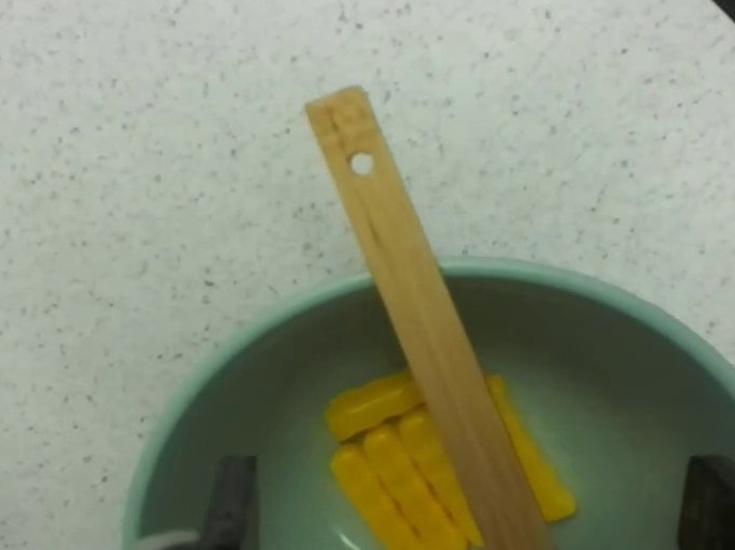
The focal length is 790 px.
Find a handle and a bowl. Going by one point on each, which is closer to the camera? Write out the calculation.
Handle: at (450, 373), depth ≈ 15.6 cm
Bowl: at (654, 422), depth ≈ 20.7 cm
Comparison: 15.6 < 20.7
Closer to the camera: handle
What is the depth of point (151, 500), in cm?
19.8
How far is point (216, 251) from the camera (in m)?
0.267
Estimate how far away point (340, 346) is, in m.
0.224
